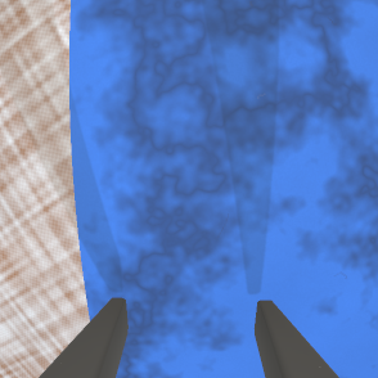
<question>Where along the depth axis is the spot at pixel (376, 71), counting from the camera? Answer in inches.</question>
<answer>4.4</answer>
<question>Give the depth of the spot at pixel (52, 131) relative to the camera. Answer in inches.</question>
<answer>4.7</answer>
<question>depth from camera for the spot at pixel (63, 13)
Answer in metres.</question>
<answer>0.111</answer>
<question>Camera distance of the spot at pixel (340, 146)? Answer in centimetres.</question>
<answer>11.8</answer>
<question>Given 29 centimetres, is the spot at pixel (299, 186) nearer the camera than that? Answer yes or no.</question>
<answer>Yes.</answer>
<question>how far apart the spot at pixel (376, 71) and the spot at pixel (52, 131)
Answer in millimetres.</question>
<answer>119</answer>
